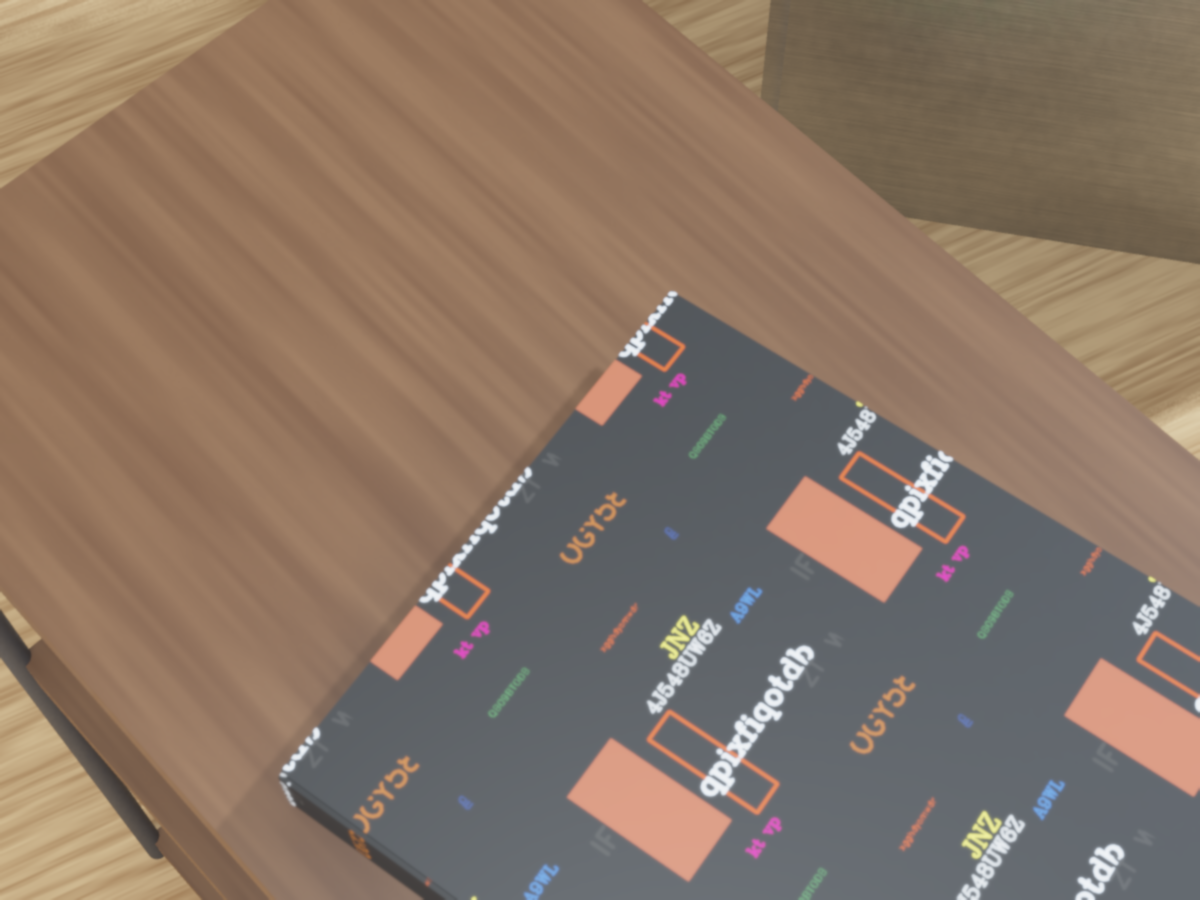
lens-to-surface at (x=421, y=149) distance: 451 mm
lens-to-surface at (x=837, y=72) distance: 827 mm
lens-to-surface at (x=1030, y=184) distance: 869 mm
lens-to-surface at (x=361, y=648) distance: 397 mm
